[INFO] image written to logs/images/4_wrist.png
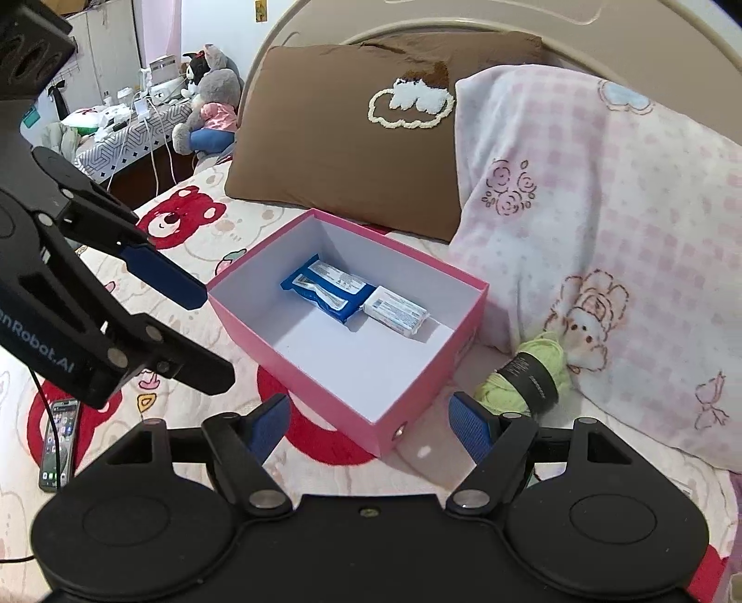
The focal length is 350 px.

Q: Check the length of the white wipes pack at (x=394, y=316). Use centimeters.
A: 8.3 cm.
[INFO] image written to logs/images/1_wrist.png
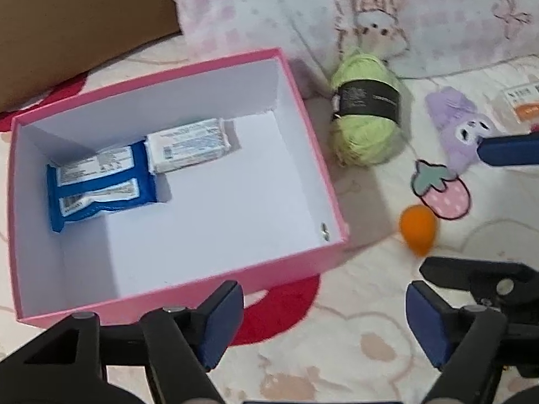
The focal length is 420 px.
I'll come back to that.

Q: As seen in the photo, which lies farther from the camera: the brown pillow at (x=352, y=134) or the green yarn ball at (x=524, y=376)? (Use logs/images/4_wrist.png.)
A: The brown pillow.
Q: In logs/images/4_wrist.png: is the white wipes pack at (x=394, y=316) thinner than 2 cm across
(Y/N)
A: N.
